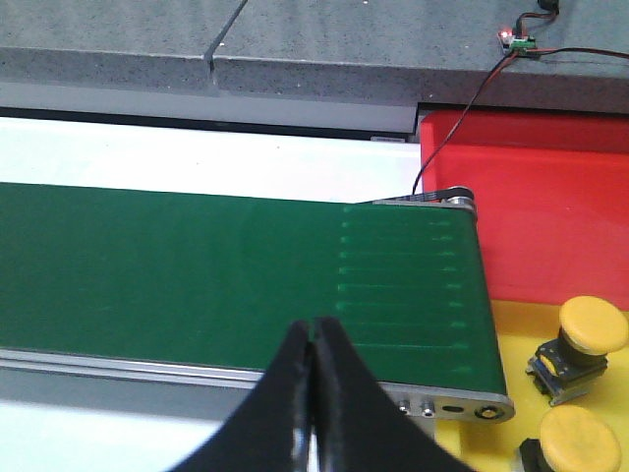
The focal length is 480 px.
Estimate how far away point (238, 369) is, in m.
0.28
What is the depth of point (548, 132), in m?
0.52
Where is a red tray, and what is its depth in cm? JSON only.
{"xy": [546, 174], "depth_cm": 50.4}
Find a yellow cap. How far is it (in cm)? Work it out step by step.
Position in the image: (595, 324)
Endpoints: (594, 297), (594, 354)
Span in pixels = 354 - 297 = 57 px
Real span ≈ 3.6 cm
Distance from the camera = focal length × real span / span in pixels = 480 × 3.6 / 57 = 30.3 cm
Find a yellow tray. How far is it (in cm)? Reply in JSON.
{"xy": [525, 324], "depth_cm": 36.5}
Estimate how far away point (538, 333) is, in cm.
36.6
